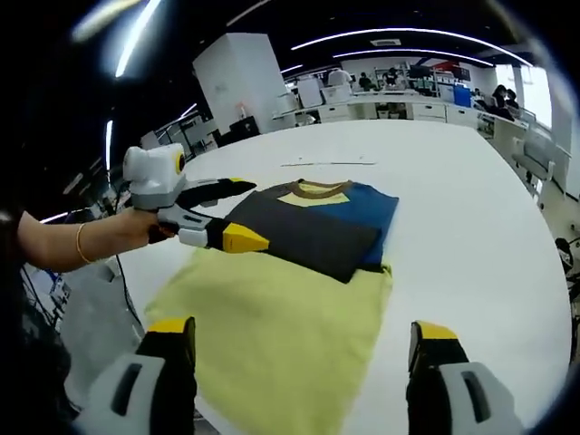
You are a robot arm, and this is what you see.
I'm trying to figure out if the point at column 196, row 140 or the point at column 343, row 375 is closer to the camera. Which? Use a full sentence.
Looking at the point at column 196, row 140 and the point at column 343, row 375, the camera sits closer to the point at column 343, row 375.

Which one is closer to the lens, the point at column 363, row 200 or the point at column 439, row 114, in this image? Use a full sentence.
Weighing the point at column 363, row 200 against the point at column 439, row 114 for camera distance, the nearer is the point at column 363, row 200.

Is the point at column 192, row 202 less than 12 centimeters away from where the picture was taken?
No.

Tell me the distance between the camera and the point at column 444, row 183. Use a full sentence.
The camera is separated from the point at column 444, row 183 by 30.2 centimeters.

Measure how far the point at column 444, row 183 and the point at column 192, row 202 are from each other. Use a full sentence.
The point at column 192, row 202 lies at a distance from the point at column 444, row 183 of about 45.7 centimeters.

what's the real distance the point at column 439, row 114 to the point at column 401, row 362
Use a full sentence.
The segment joining the point at column 439, row 114 and the point at column 401, row 362 has a length of 234.7 centimeters.

Measure how far the point at column 196, row 140 and the point at column 363, row 200 are from each other. Use a full sentence.
Going straight from the point at column 196, row 140 to the point at column 363, row 200 covers 639.9 centimeters.

Camera-to-point at column 401, row 362 range? Use a full sentence.
As far as I can tell, the point at column 401, row 362 is 13.0 centimeters from the camera.

